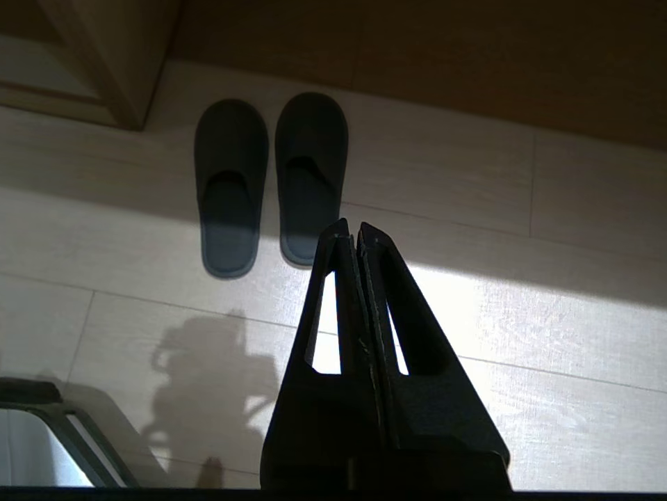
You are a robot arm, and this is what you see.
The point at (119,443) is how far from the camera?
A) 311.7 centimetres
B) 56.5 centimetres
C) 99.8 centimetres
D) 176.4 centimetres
B)
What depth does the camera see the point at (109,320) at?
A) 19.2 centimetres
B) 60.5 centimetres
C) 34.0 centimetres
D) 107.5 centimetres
B)
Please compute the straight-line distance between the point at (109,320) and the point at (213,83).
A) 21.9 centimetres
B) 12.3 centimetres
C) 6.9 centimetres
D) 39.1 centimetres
D)
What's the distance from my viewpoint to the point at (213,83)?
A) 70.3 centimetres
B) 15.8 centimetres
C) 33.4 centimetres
A)
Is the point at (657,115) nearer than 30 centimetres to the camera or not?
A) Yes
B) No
B)
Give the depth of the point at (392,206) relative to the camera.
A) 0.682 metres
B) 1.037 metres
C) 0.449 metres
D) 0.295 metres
A)
